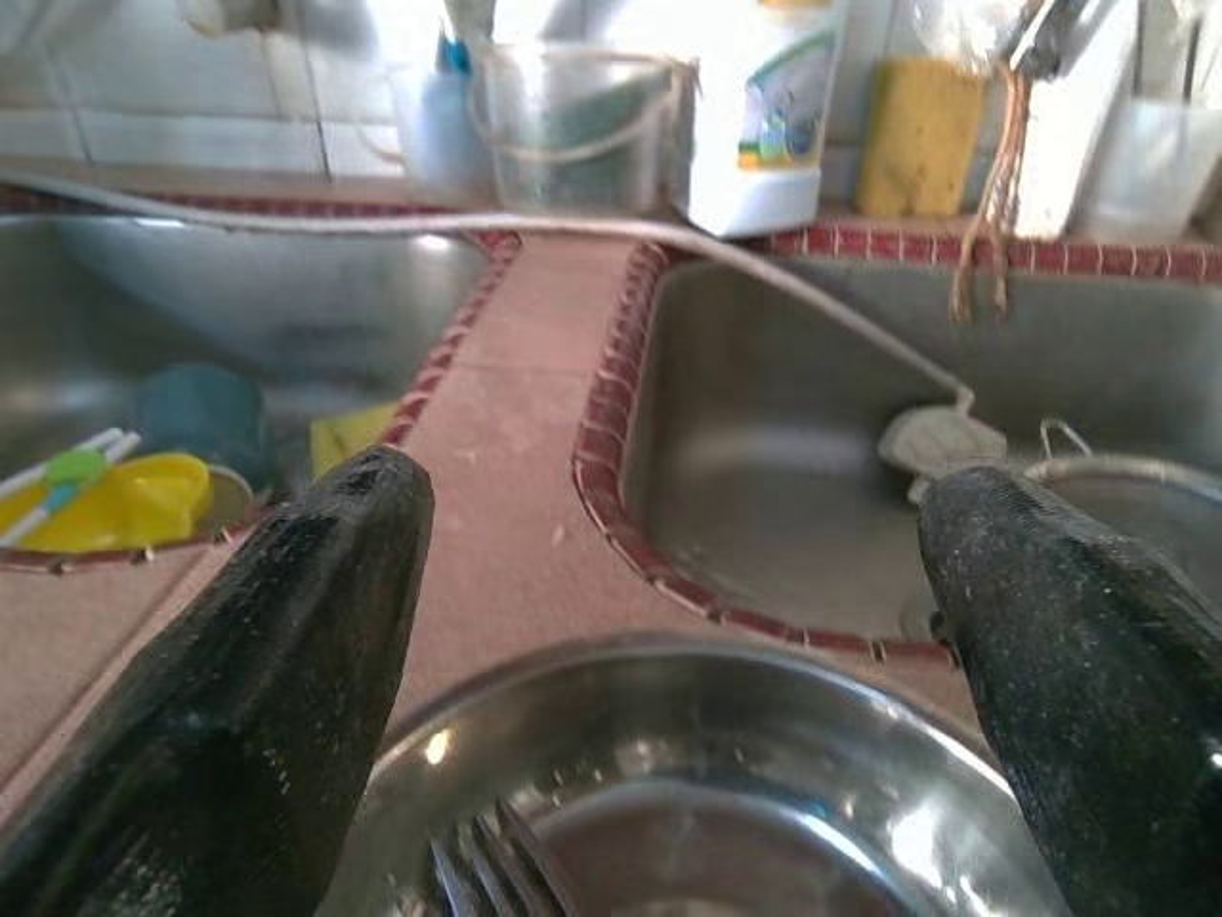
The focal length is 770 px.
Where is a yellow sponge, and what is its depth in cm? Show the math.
Position in the image: (927, 106)
Opposite edges: (869, 131), (973, 148)
Size in the image = √((973 - 869)² + (148 - 131)²) = 105 px
Actual size ≈ 6.4 cm
Distance = focal length · actual size / size in the image = 770 · 6.4 / 105 = 46.9 cm
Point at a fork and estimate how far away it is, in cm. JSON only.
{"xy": [493, 870], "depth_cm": 14.2}
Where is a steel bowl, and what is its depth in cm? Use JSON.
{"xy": [694, 778], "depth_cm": 15.8}
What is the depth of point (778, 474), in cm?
52.2
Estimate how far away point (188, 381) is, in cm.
47.8
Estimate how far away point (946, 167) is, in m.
0.479
